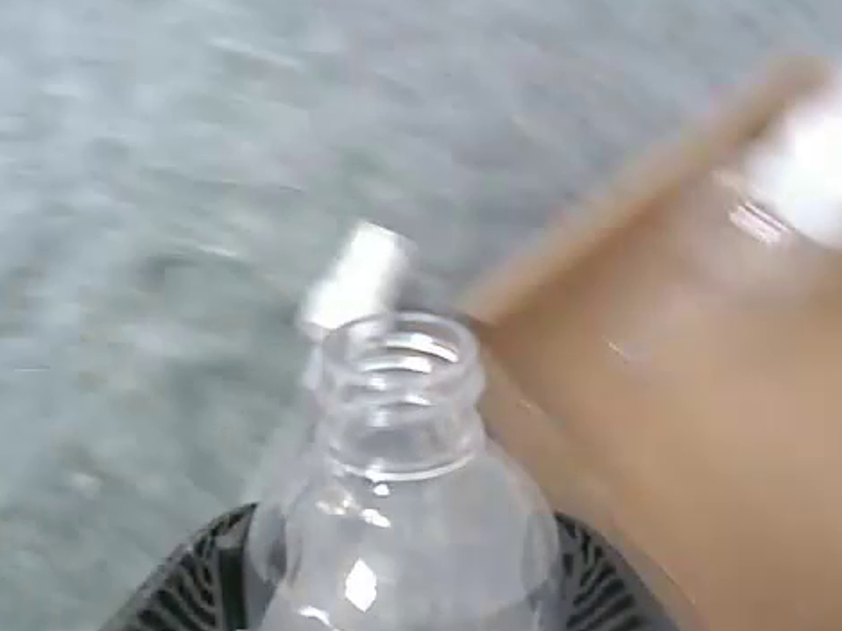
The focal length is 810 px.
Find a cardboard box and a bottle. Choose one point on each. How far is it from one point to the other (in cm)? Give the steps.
Cardboard box: at (835, 574), depth ≈ 26.6 cm
Bottle: at (400, 587), depth ≈ 11.6 cm
Difference across the image ≈ 13.9 cm
Depth difference = 26.6 - 11.6 = 15.0 cm
Distance = √(difference across the image² + depth difference²) = √(13.9² + 15.0²) = 20.5 cm
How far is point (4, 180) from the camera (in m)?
0.272
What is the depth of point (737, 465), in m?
0.274
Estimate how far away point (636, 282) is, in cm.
28.8
